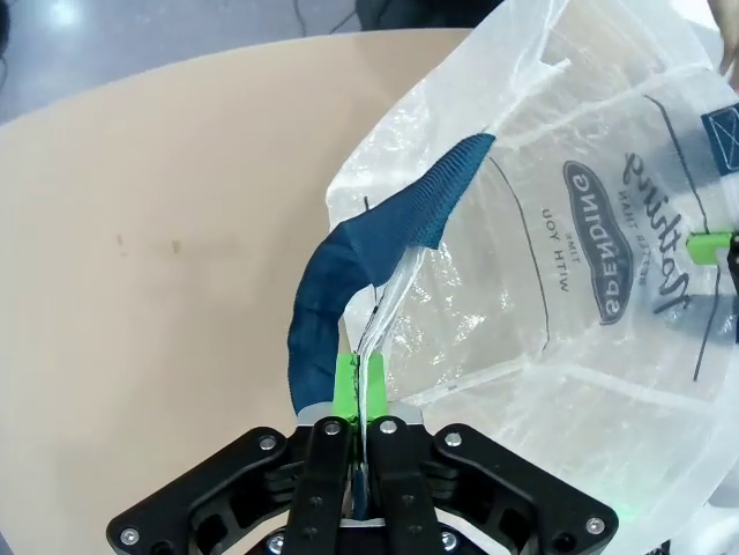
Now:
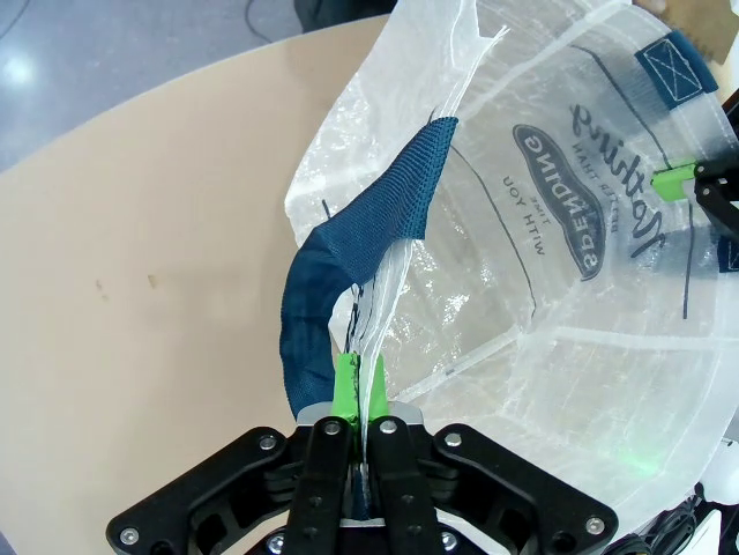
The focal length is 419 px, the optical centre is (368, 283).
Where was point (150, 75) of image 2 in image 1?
[197, 43]
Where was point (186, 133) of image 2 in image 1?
[235, 106]
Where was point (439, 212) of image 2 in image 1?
[472, 229]
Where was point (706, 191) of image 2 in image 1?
[737, 261]
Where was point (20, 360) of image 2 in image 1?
[24, 300]
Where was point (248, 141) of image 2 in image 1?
[296, 126]
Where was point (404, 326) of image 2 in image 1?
[417, 335]
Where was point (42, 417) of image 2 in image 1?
[35, 362]
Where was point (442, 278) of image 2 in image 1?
[463, 294]
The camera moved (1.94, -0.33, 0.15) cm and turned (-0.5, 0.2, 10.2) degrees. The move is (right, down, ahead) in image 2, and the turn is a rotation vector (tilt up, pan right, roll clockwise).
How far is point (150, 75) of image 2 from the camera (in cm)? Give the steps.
In image 1: (197, 43)
Lens distortion: too large to triangulate
Estimated depth ~ 117.8 cm
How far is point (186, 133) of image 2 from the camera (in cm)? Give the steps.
In image 1: (235, 106)
Lens distortion: too large to triangulate
Estimated depth ~ 37.4 cm
